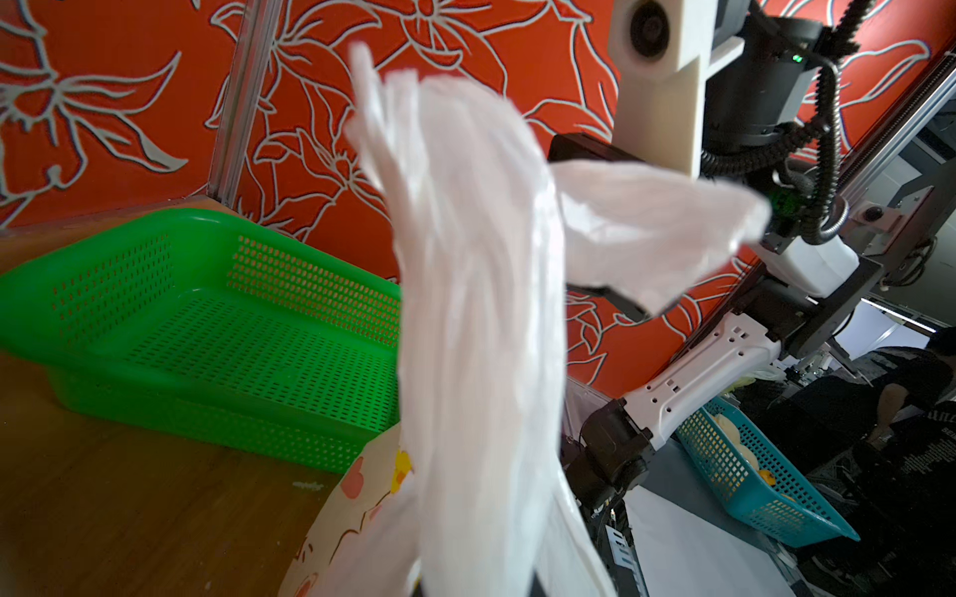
Question: Side offset from my fingertips to the green basket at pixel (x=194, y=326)? Roughly is fine. Spell it out.
Answer: Left thirty-four centimetres.

Question: How far does the arm still need to advance before the fingertips are even with the green basket? Roughly is fine. Spell it out.
Answer: Twenty-six centimetres.

